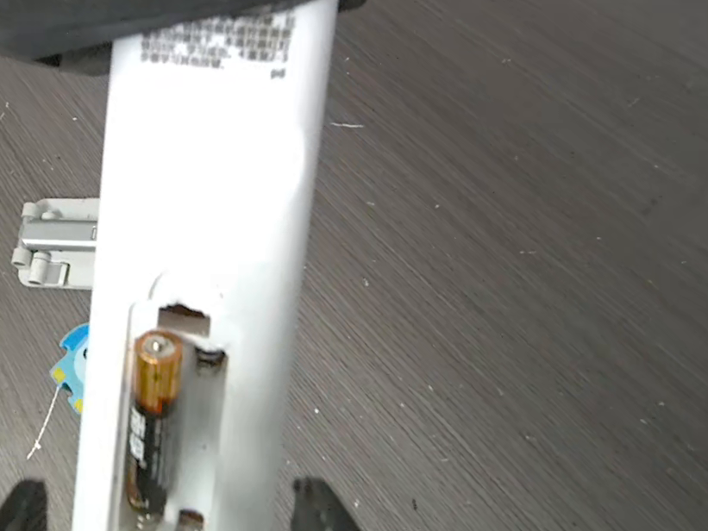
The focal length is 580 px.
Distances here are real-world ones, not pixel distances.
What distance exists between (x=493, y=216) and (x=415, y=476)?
16.3 cm

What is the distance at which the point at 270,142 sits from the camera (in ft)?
0.395

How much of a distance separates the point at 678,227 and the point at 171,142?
1.277 ft

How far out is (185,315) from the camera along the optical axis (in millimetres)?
129

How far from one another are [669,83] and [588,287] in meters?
0.157

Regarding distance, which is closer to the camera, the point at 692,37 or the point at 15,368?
the point at 15,368

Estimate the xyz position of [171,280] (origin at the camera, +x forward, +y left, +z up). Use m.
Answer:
(0.125, 0.040, -0.004)

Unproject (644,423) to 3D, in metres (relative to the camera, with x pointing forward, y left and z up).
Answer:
(0.396, -0.148, -0.076)

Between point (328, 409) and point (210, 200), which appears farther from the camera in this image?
point (328, 409)

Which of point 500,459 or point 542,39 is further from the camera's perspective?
point 542,39

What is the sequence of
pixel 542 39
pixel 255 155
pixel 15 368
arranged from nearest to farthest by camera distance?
pixel 255 155
pixel 15 368
pixel 542 39

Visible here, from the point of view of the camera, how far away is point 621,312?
1.359 feet

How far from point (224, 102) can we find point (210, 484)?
83mm

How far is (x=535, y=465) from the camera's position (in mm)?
384

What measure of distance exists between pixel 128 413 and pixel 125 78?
0.072m

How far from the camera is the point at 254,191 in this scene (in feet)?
0.401

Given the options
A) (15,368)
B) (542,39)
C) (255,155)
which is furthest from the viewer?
(542,39)

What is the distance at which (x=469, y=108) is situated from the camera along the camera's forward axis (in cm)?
45.4

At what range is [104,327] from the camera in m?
0.127

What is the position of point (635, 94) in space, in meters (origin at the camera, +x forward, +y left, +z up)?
(0.463, -0.183, 0.114)

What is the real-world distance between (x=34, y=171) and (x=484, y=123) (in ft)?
1.131

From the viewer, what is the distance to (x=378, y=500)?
36.9cm

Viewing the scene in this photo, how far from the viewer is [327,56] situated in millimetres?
121
